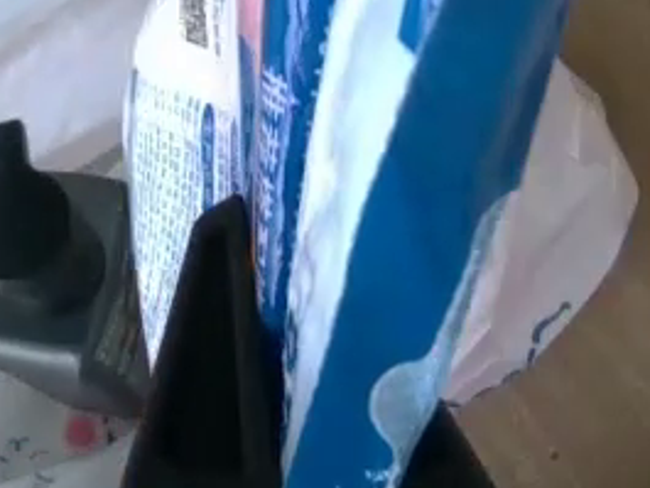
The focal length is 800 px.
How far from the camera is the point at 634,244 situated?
0.331m

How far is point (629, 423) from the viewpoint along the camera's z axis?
304 millimetres

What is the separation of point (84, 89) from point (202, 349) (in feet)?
0.734

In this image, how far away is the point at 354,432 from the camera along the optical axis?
0.063 metres

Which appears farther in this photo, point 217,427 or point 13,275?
point 13,275

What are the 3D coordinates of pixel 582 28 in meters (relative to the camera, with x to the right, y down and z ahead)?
(0.110, -0.094, 0.375)

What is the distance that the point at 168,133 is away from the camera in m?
0.140

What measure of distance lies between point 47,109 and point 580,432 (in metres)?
0.227

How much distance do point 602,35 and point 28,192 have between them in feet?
0.882

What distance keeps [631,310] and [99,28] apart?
22.3 cm

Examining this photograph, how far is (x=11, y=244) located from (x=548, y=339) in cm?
20.1

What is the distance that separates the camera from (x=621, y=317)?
1.048ft

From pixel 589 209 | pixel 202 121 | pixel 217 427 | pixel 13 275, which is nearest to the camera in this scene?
pixel 217 427

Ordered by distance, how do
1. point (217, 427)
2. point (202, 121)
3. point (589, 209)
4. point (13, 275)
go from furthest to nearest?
point (589, 209)
point (13, 275)
point (202, 121)
point (217, 427)

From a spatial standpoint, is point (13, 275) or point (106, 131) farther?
point (106, 131)

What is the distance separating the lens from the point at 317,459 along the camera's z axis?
0.211 ft

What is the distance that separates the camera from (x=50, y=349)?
8.88 inches

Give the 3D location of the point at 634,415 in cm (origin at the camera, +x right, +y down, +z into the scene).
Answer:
(10.9, 6.2, 30.5)

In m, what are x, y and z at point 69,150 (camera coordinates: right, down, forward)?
(-0.101, -0.037, 0.308)

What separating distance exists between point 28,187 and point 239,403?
0.443 feet

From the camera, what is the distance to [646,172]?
1.125ft

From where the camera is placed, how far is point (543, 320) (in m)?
0.301
